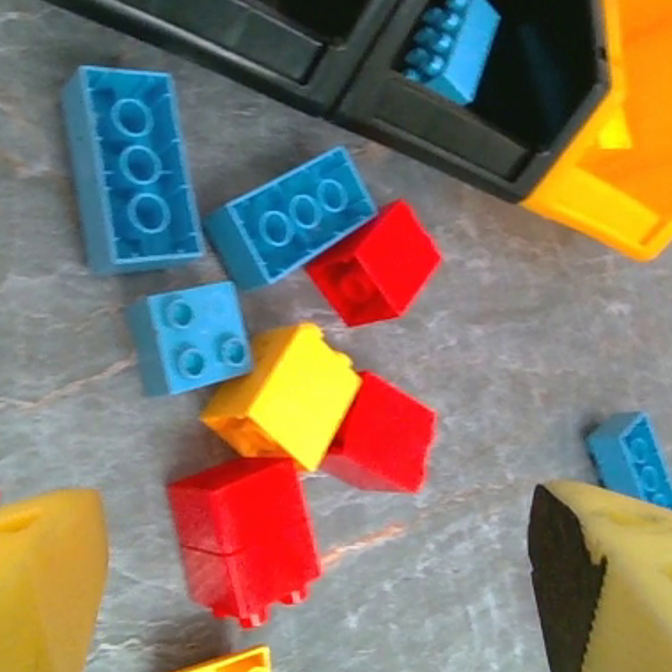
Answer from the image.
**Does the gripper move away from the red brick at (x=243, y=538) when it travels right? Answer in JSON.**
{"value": true}

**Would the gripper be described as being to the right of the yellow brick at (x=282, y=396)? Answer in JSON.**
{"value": true}

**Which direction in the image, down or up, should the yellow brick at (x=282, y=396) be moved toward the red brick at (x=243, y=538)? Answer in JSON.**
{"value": "down"}

